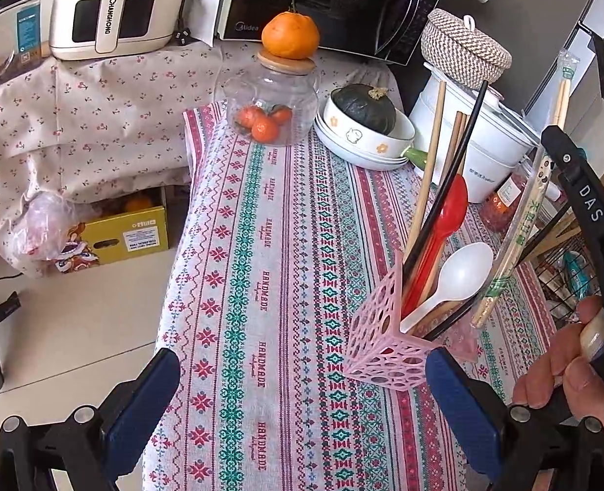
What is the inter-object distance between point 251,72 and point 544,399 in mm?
462

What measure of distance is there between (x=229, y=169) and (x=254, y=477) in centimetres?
34.0

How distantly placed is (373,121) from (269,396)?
37.7 cm

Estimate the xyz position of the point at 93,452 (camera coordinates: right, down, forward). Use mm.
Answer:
(-52, 49, 47)

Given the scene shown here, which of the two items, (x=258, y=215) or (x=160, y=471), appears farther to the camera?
(x=258, y=215)

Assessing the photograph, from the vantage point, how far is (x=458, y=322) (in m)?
0.21

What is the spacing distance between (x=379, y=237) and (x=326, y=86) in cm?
41.3

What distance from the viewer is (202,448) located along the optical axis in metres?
0.18

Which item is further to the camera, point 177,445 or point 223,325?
point 223,325

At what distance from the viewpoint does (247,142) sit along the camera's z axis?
420mm

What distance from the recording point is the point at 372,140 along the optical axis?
406 millimetres

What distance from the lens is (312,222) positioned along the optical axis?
358 mm

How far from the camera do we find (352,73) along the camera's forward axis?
1.980 ft

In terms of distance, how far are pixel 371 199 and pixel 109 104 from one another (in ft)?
1.46

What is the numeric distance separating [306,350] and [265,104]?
328 millimetres

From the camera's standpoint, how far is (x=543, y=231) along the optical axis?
176 millimetres

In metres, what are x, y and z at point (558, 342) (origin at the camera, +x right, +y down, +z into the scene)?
(0.126, 0.045, 0.103)

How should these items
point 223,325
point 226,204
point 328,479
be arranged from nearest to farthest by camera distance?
point 328,479
point 223,325
point 226,204

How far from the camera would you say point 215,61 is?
0.44 metres

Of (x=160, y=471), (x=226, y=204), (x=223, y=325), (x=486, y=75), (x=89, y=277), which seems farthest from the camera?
(x=89, y=277)

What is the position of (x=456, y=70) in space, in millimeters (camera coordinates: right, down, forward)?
(261, -305, 405)

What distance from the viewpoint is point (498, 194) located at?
458 millimetres

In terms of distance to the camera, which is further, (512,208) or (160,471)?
(512,208)
